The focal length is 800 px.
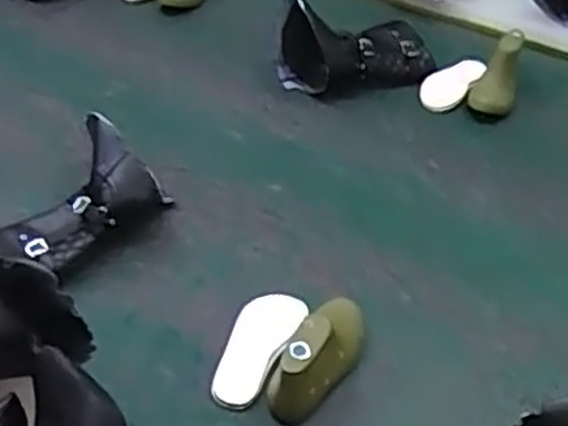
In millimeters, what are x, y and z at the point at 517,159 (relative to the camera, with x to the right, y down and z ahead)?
(291, -67, 1028)

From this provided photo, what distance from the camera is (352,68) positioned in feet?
3.47

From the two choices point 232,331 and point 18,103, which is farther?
point 18,103

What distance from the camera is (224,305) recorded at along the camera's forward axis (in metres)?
0.78

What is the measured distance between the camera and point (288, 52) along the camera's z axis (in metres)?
1.06

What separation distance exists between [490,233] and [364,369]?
256 mm

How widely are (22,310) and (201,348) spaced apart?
0.20 metres

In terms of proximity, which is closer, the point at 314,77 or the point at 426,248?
the point at 426,248

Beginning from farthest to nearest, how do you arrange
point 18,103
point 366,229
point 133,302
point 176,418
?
point 18,103, point 366,229, point 133,302, point 176,418

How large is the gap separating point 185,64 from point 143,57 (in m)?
0.06

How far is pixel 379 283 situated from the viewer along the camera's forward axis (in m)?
0.82

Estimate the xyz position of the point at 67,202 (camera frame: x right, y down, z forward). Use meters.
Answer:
(-0.221, -0.010, 0.806)

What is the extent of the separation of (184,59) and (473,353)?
1.912ft

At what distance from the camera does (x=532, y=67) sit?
1167mm

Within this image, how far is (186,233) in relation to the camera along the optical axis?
857 mm

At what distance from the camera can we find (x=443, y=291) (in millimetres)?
842

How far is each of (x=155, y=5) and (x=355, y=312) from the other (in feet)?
2.04

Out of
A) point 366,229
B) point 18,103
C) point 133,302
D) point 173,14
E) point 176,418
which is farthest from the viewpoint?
point 173,14

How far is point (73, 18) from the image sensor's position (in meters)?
1.14

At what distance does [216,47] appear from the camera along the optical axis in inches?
45.41

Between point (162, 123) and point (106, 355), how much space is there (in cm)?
34.3

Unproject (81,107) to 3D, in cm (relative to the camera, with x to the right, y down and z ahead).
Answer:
(-25.2, -13.1, 98.3)

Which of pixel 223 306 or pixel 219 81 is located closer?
pixel 223 306
